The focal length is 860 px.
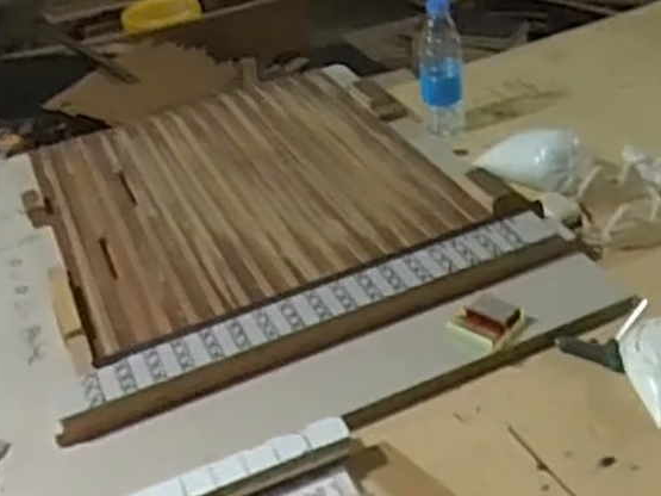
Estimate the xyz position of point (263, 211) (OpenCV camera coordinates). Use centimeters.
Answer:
(-9.1, -4.9, 117.4)

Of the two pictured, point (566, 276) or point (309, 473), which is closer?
point (309, 473)

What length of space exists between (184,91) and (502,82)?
1306 millimetres

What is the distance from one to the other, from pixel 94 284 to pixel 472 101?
2.343 ft

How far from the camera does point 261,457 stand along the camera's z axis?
0.80 metres

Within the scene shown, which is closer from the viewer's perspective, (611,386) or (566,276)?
(611,386)

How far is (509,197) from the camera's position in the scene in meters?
1.12

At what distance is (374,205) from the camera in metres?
1.15

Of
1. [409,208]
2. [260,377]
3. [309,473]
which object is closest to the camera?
[309,473]

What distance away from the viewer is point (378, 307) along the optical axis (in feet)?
3.11

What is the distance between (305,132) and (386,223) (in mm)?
312

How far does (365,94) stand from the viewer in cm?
141.3

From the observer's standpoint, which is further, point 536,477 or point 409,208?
point 409,208

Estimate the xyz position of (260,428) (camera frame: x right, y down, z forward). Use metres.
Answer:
(-0.072, 0.185, 0.884)

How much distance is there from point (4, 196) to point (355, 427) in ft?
2.27

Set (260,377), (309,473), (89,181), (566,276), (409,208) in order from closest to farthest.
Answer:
(309,473), (260,377), (566,276), (409,208), (89,181)

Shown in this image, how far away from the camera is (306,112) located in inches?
54.84

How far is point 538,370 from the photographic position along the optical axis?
2.970 ft

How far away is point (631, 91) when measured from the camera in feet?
4.88

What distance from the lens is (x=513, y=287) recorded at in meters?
0.96

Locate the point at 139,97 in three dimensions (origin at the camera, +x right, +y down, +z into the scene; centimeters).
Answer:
(-54.9, -43.4, 249.1)

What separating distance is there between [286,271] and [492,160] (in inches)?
14.37

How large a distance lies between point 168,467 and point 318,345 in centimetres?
19.7
